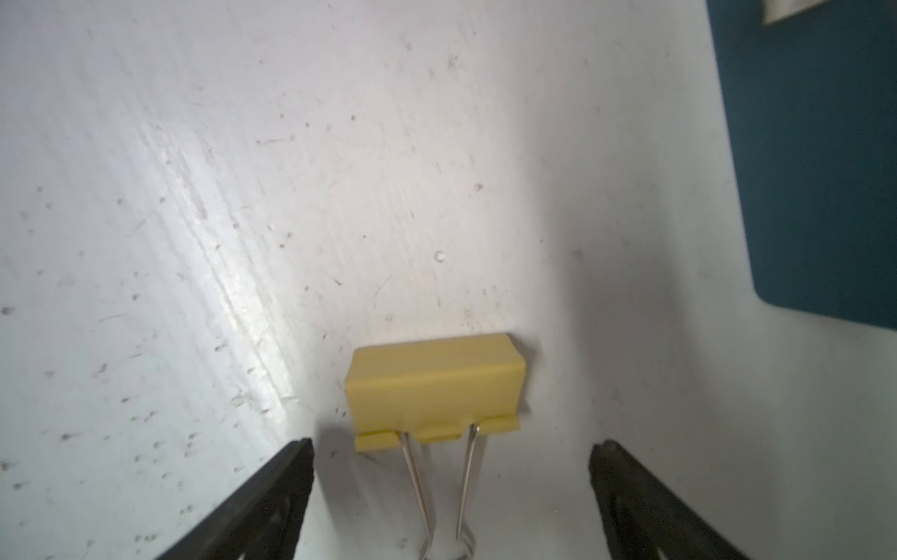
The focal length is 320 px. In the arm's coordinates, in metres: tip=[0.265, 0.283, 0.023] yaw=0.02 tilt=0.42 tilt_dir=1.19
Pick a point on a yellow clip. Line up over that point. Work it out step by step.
Yellow clip: at (433, 388)
Going straight down, the gripper lands at: (446, 435)
Error right in the picture ≈ -0.006 m
Error up in the picture ≈ 0.023 m
Picture right, in the arm's axes = (cos(yaw), sin(yaw)) = (cos(0.02), sin(0.02)) = (1.000, 0.020)
Picture up, in the arm's axes = (-sin(yaw), cos(yaw)) = (-0.020, 1.000)
Move = error right · picture right + error up · picture up = -0.006 · (1.000, 0.020) + 0.023 · (-0.020, 1.000) = (-0.006, 0.023) m
Goal = tip + move = (0.265, 0.283) + (-0.006, 0.023) = (0.259, 0.306) m
Length of the move = √((-0.006)² + 0.023²) = 0.024 m
Lined up to begin with (within 0.02 m)? 0.024 ≥ 0.02, so no
